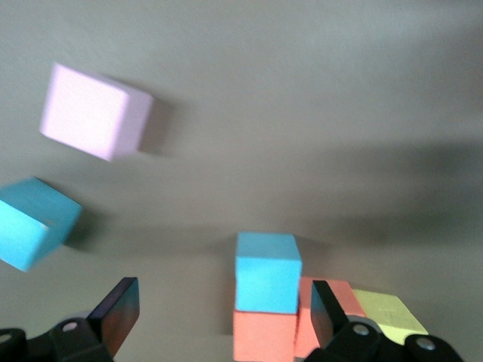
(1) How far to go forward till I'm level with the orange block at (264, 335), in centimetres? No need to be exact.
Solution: 12cm
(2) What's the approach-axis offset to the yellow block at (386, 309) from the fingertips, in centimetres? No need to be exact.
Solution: 14cm
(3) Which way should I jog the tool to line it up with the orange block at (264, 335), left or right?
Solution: Right
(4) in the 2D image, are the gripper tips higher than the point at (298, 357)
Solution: Yes
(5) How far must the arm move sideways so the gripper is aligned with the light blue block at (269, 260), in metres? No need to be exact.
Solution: 0.03m to the right
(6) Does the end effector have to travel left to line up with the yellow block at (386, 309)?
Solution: No
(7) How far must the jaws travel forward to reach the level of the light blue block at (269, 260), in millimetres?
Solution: 107mm
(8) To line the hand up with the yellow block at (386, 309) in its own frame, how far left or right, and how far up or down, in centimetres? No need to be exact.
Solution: 16cm to the right, 8cm down
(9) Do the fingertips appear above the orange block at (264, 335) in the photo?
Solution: Yes
